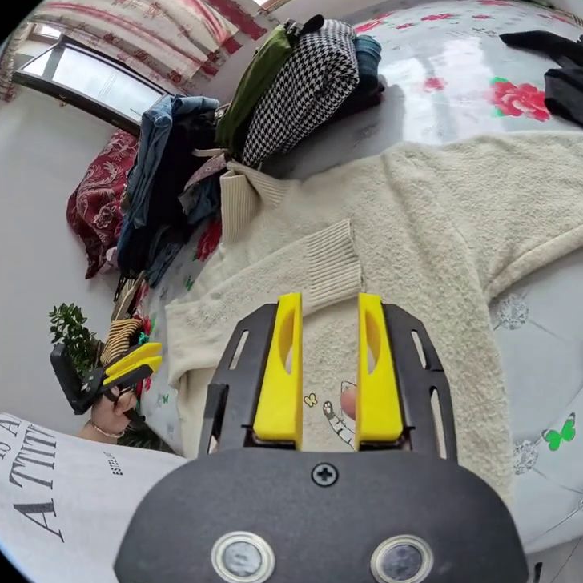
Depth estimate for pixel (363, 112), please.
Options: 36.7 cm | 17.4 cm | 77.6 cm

36.7 cm

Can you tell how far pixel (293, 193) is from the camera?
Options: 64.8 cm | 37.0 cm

37.0 cm

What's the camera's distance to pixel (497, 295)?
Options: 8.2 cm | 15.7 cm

15.7 cm

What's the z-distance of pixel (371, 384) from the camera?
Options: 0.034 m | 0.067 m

0.067 m

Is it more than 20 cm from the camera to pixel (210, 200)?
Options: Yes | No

Yes

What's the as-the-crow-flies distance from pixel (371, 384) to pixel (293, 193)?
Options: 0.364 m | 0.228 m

0.364 m

